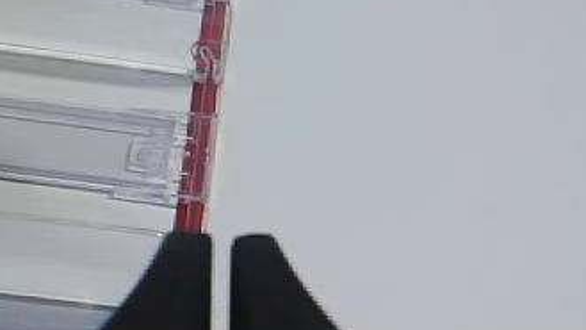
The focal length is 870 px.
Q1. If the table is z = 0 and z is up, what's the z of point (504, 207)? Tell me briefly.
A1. Its height is 0 mm.

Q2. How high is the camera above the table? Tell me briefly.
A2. It's 286 mm up.

